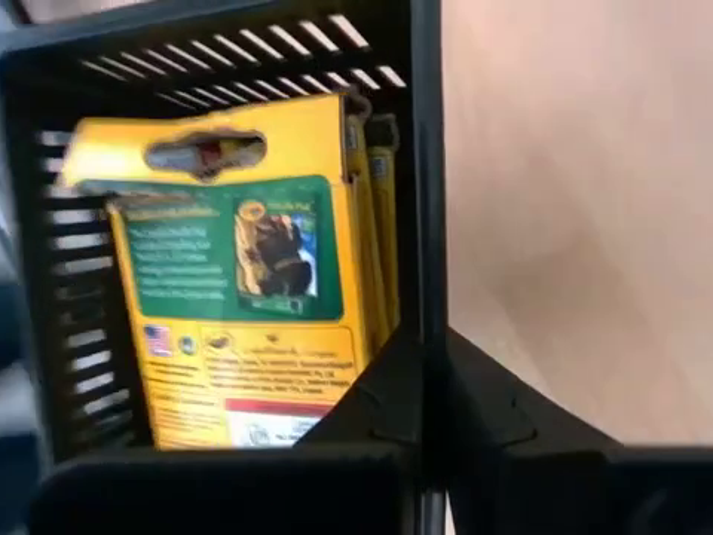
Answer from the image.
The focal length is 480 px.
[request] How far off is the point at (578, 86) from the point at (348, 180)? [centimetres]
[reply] 10.3
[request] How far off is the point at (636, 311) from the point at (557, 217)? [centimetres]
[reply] 4.4
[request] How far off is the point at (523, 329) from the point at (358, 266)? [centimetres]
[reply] 9.5
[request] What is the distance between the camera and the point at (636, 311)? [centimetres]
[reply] 16.9
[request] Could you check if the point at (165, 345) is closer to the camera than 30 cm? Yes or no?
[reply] yes
